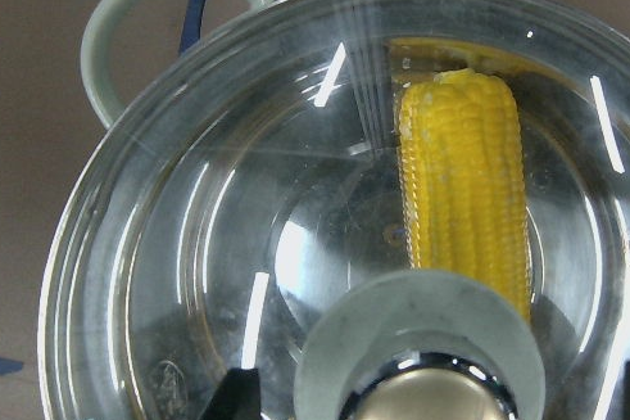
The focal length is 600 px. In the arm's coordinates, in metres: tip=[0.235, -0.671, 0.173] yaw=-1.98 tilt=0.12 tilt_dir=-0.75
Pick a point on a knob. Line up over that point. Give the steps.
Knob: pixel (425, 365)
Where the gripper would land: (437, 375)
Offset right in the picture ~ -0.006 m
Offset up in the picture ~ 0.012 m
Picture right, in the arm's axes = (cos(yaw), sin(yaw)) = (cos(-1.98), sin(-1.98)) = (-0.398, -0.917)
Picture up, in the arm's axes = (-sin(yaw), cos(yaw)) = (0.917, -0.398)
Move = offset right * picture right + offset up * picture up = -0.006 * (-0.398, -0.917) + 0.012 * (0.917, -0.398) = (0.013, 0.001) m
New position = tip + move = (0.235, -0.671) + (0.013, 0.001) = (0.248, -0.670) m
Length of the move = sqrt(0.013**2 + 0.001**2) = 0.013 m
Lined up before moving (within 0.02 m)? 0.013 < 0.02, so yes
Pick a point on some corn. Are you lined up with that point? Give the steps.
Corn: pixel (462, 186)
Where the gripper would land: (437, 375)
Offset right in the picture ~ 0.018 m
Offset up in the picture ~ 0.047 m
Picture right, in the arm's axes = (cos(yaw), sin(yaw)) = (cos(-1.98), sin(-1.98)) = (-0.398, -0.917)
Picture up, in the arm's axes = (-sin(yaw), cos(yaw)) = (0.917, -0.398)
Move = offset right * picture right + offset up * picture up = 0.018 * (-0.398, -0.917) + 0.047 * (0.917, -0.398) = (0.036, -0.035) m
New position = tip + move = (0.235, -0.671) + (0.036, -0.035) = (0.271, -0.706) m
Length of the move = sqrt(0.036**2 + (-0.035)**2) = 0.050 m
Lined up (within 0.02 m)? 0.050 >= 0.02, so no
